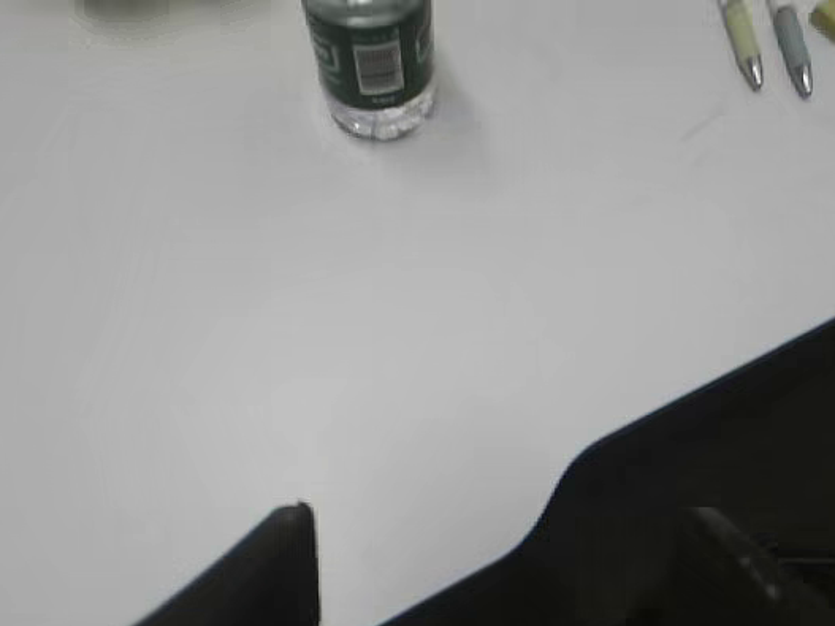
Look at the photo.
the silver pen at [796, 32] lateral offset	Right 6.6 in
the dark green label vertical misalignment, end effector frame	Up 2.7 in
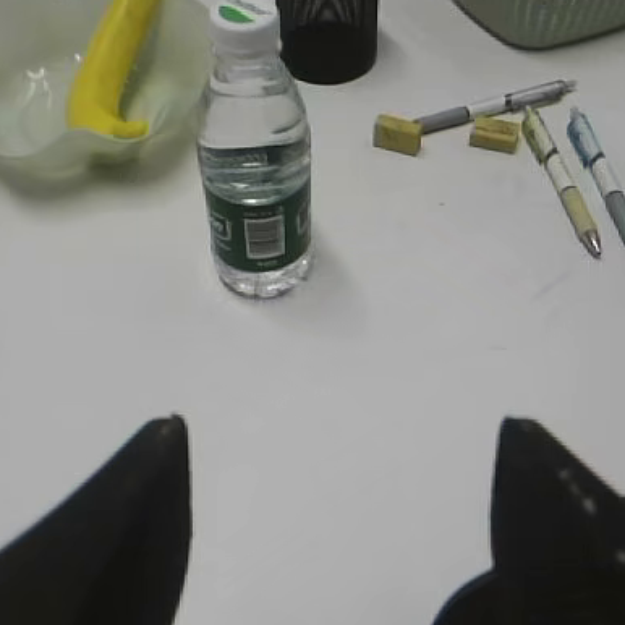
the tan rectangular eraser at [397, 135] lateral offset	Right 1.8 in
